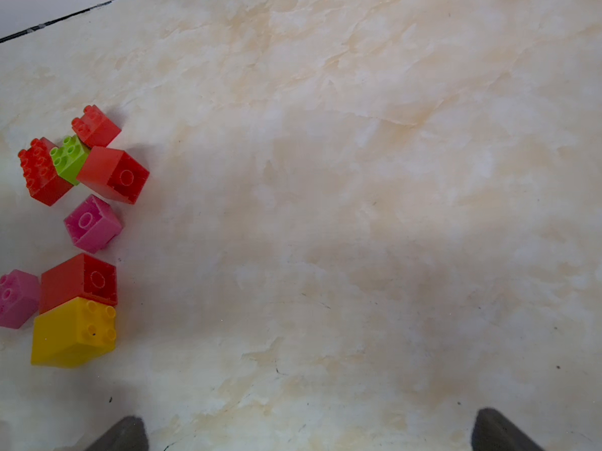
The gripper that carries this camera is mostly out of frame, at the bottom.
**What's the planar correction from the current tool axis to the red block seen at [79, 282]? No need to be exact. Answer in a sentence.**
The alignment correction needed for the red block seen at [79, 282] in the end effector's frame is 7 inches left and 2 inches down.

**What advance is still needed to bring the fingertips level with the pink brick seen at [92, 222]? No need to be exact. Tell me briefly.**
About 8 inches.

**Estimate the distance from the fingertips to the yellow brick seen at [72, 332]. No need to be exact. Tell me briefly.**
approx 8 inches

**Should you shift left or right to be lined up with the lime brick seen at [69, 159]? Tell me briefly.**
Left.

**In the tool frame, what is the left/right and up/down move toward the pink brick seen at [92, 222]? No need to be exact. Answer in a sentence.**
It's 7 inches left and 1 inch down in the gripper's frame.

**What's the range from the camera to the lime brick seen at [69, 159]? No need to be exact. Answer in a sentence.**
It's roughly 13 inches from the lens.

